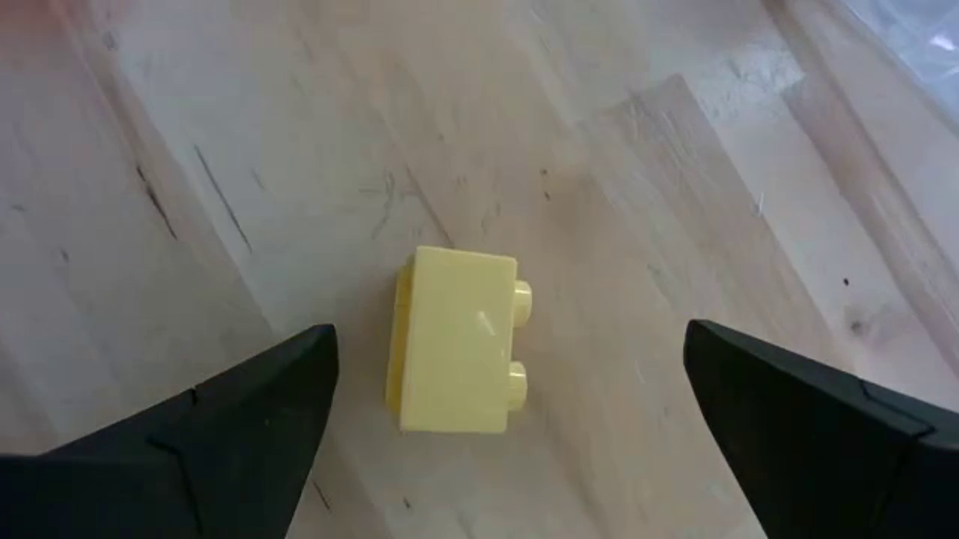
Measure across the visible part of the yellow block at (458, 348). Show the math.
True span ≈ 3.0 cm
Opposite edges: (453, 432), (464, 252)
Span in pixels = √((464 − 453)² + (432 − 252)²) = 180 px
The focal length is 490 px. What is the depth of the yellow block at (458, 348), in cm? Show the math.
Depth = focal length × true span ÷ span in pixels = 490 × 3.0 ÷ 180 = 8.2 cm
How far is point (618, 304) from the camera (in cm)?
12.6
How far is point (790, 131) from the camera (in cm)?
14.9
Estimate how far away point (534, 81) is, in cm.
12.9
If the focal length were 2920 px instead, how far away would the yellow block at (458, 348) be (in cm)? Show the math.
Depth = focal length × true span ÷ span in pixels = 2920 × 3.0 ÷ 180 = 48.7 cm
